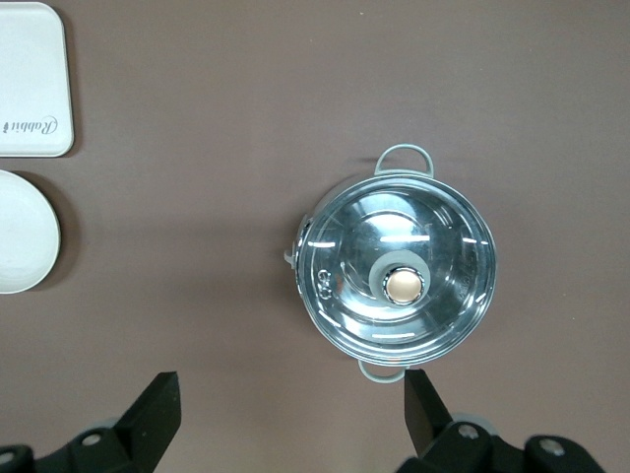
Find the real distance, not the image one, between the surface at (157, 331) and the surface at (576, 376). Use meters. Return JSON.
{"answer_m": 0.692}
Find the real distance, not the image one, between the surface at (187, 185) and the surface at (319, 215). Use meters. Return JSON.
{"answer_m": 0.237}
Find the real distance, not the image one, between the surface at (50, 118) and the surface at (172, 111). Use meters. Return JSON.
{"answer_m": 0.193}
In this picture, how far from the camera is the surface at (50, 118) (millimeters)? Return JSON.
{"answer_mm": 585}
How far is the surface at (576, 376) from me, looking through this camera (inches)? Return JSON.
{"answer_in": 24.1}
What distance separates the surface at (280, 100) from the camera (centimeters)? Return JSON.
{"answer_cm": 56.8}
